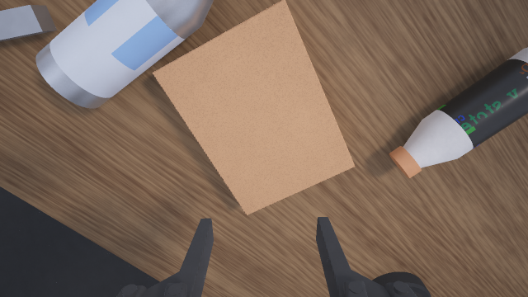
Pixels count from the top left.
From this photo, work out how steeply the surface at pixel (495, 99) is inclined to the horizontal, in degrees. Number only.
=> 41
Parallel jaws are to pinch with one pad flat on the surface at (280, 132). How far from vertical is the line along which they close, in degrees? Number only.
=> 0
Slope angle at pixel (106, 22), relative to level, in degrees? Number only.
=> 19
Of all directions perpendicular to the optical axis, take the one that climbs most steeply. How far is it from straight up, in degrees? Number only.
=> 65
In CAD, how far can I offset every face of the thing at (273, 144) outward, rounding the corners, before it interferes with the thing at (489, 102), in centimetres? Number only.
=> 3.8
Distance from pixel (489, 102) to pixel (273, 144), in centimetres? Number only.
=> 18.4
